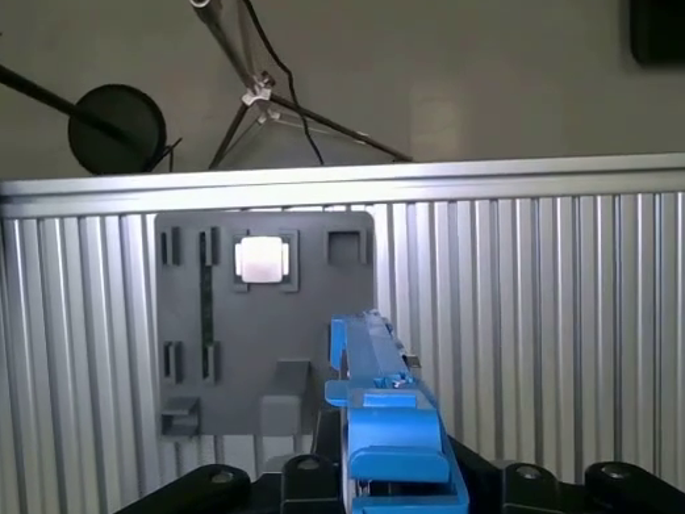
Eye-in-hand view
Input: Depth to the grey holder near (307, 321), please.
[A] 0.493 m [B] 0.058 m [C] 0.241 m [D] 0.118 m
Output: A
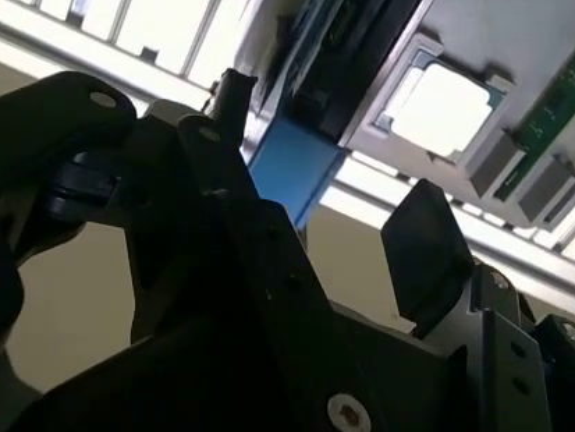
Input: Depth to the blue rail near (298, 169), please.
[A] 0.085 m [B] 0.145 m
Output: B
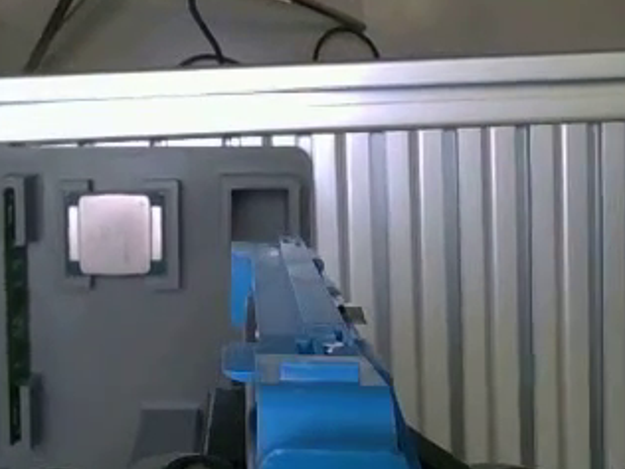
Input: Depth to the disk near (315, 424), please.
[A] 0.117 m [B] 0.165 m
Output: A
